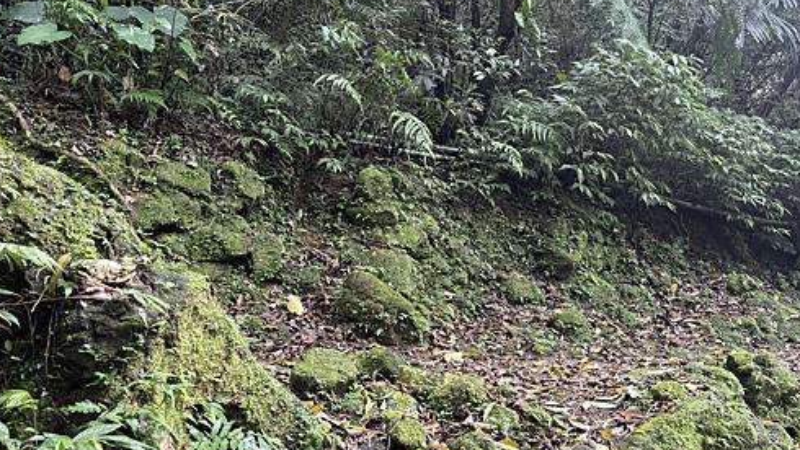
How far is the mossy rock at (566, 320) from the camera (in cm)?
578.5
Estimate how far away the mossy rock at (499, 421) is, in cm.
353.9
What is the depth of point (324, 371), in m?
3.559
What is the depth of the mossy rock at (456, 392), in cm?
369.1
